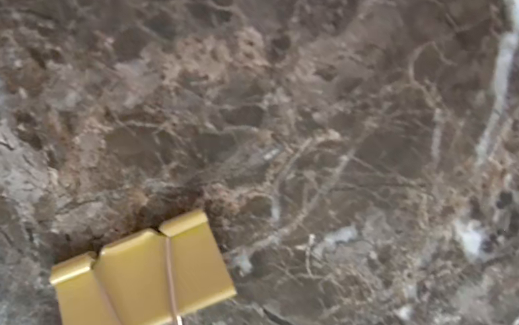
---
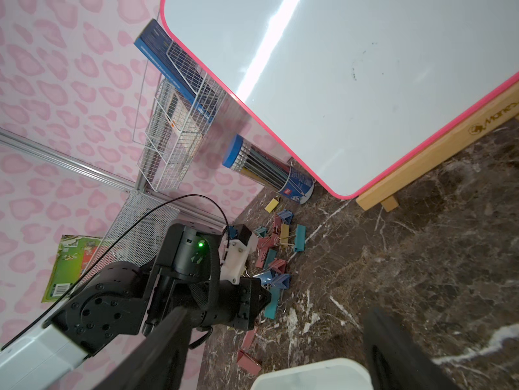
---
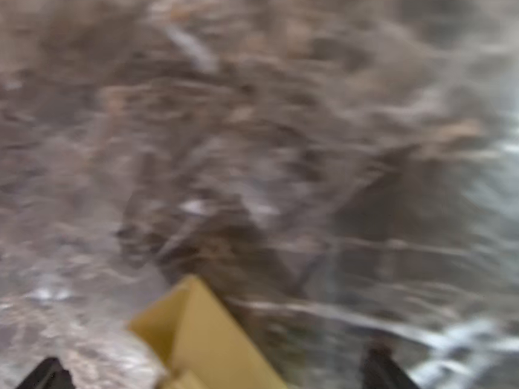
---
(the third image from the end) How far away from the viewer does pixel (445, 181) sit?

about 164 millimetres

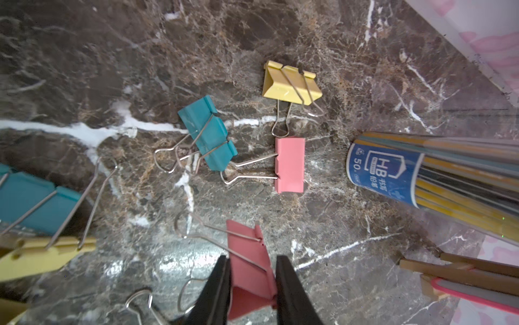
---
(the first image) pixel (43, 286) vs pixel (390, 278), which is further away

pixel (390, 278)

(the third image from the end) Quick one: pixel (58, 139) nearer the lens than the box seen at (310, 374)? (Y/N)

N

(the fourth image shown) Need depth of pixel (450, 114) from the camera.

about 292 millimetres

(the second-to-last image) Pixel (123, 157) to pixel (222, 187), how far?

about 20 millimetres

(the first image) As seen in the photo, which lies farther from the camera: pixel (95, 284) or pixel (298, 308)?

pixel (298, 308)

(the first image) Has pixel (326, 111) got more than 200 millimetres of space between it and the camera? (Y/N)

N

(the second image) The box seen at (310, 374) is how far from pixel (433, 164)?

about 267 millimetres

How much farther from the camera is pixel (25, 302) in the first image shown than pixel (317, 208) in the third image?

53 millimetres

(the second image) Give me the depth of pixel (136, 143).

about 758 millimetres

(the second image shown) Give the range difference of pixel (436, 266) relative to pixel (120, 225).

about -491 millimetres

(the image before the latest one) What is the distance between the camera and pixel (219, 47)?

about 60 millimetres

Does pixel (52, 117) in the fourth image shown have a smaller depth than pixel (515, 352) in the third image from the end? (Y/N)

Y

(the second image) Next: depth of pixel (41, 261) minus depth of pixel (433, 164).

about 453 millimetres

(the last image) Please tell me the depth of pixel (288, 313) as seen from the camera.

about 65 millimetres

